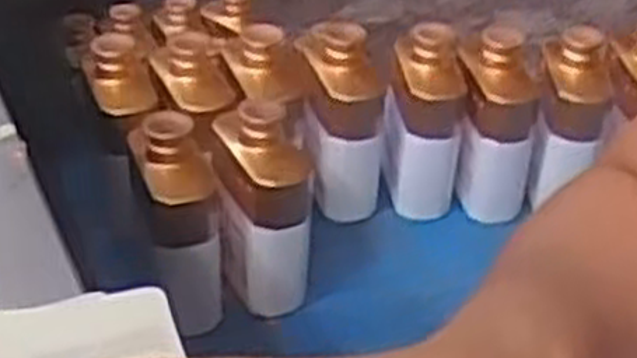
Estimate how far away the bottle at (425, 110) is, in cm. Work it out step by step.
Edge pixels: (438, 23), (414, 221)
Real size ≈ 19.6 cm
Size in pixels = √((438 − 414)² + (221 − 23)²) = 199 px
Focal length ≈ 1110 px
Distance = focal length × real size / size in pixels = 1110 × 19.6 / 199 = 109.3 cm
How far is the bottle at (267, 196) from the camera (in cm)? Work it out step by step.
Edge pixels: (253, 99), (276, 319)
Real size ≈ 19.5 cm
Size in pixels = √((276 − 253)² + (319 − 99)²) = 221 px
Distance = focal length × real size / size in pixels = 1110 × 19.5 / 221 = 97.9 cm
